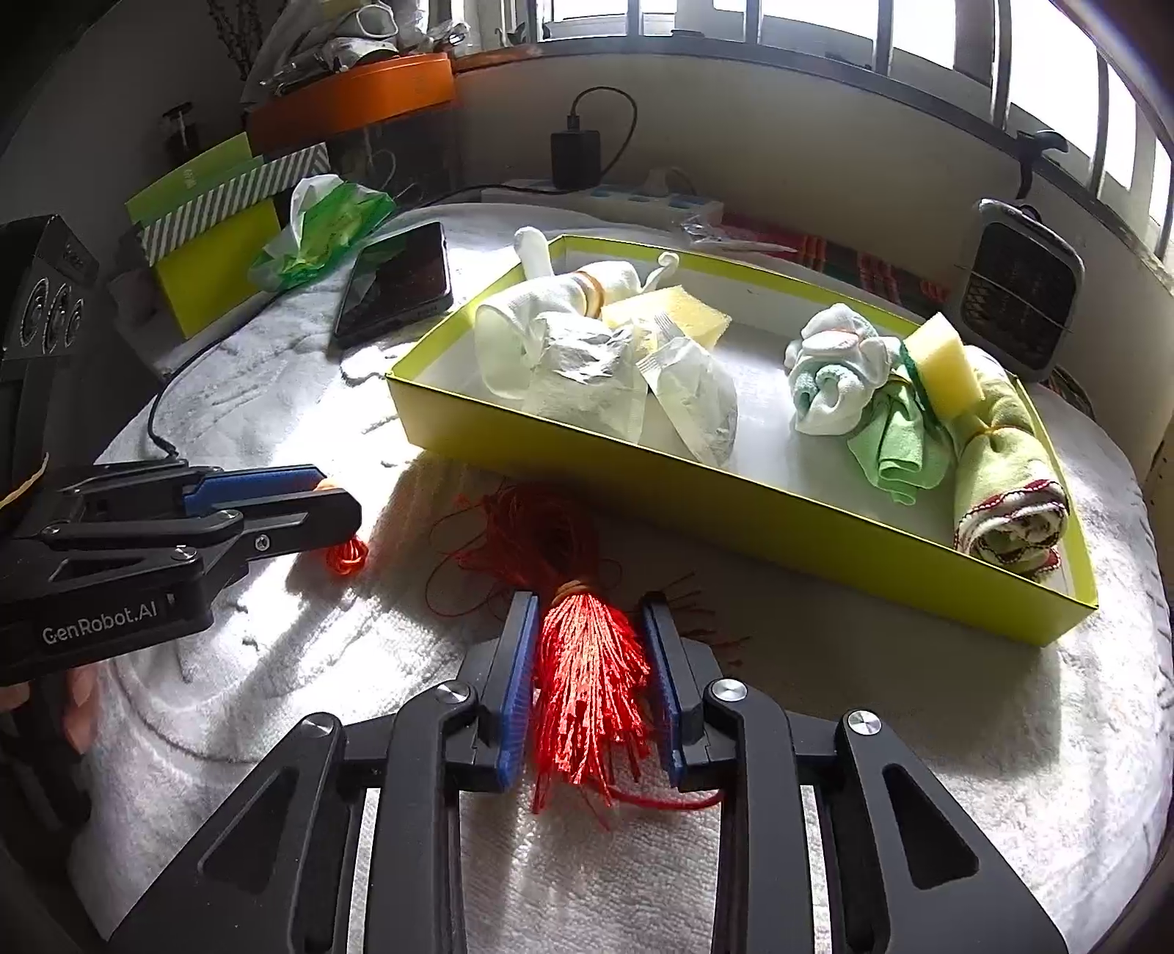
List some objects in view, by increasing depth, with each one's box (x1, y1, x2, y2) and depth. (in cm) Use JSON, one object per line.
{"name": "yellow sponge", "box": [904, 313, 982, 422], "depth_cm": 13.0}
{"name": "clear plastic packet", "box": [638, 313, 738, 467], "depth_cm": 13.3}
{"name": "green cloth", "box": [847, 368, 953, 505], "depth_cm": 13.7}
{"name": "yellow-green box", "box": [388, 236, 1097, 646], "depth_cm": 13.9}
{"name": "clear plastic packet", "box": [521, 312, 648, 443], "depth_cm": 15.4}
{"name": "yellow sponge", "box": [600, 286, 732, 351], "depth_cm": 16.6}
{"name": "black smartphone", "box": [333, 222, 453, 348], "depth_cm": 25.3}
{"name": "clear plastic packet", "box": [680, 215, 799, 254], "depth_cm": 29.5}
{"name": "green plastic bag", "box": [248, 175, 395, 292], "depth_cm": 31.6}
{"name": "black power adapter", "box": [550, 86, 638, 192], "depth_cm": 35.7}

